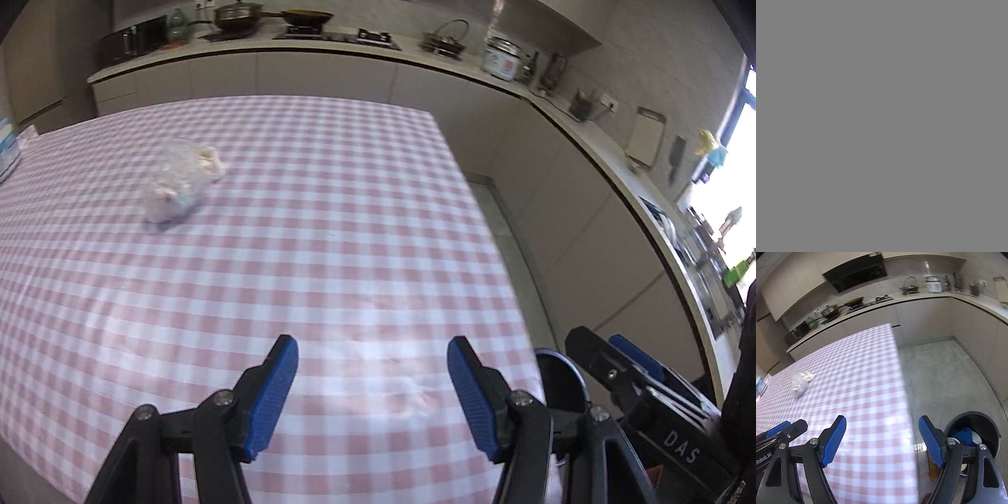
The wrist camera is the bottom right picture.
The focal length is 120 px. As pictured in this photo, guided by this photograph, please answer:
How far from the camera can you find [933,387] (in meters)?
1.219

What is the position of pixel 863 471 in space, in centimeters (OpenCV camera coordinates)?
(-3.0, 15.2, 15.0)

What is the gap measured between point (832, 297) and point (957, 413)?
2.492 meters

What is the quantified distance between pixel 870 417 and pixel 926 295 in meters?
1.705

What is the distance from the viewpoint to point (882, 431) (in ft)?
0.639

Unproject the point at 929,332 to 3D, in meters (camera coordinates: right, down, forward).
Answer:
(0.728, -0.717, 1.645)

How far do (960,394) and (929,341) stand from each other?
1.051m

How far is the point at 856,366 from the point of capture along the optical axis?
0.364 meters

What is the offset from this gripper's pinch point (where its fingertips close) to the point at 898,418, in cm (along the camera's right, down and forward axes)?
(3.0, 2.7, 7.8)

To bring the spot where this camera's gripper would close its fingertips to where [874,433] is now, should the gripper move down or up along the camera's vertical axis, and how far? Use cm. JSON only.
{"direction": "down", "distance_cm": 5.5}

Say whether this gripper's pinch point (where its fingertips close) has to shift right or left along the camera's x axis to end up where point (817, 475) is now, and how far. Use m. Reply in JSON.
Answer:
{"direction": "left", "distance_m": 0.035}

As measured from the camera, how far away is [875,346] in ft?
1.355

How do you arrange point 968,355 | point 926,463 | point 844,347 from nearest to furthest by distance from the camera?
point 844,347 → point 926,463 → point 968,355

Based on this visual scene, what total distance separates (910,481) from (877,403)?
163 mm

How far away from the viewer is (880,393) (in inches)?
10.18

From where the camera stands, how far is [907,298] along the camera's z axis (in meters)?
1.305

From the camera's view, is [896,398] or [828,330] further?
[828,330]

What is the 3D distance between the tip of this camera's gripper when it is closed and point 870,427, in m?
0.096

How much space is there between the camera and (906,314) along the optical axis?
1460mm

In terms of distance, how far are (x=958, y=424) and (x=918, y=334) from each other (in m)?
1.601

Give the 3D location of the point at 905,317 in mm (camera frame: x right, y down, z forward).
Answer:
(320, -854, 1487)

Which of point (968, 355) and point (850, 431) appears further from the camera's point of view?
point (968, 355)

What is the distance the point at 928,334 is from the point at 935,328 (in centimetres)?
15.3

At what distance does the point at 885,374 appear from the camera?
0.975 feet

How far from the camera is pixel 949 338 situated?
1.681 meters

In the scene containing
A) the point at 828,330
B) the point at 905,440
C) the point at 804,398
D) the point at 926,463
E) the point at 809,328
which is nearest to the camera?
the point at 905,440

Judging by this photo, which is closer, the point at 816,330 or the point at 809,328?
the point at 816,330
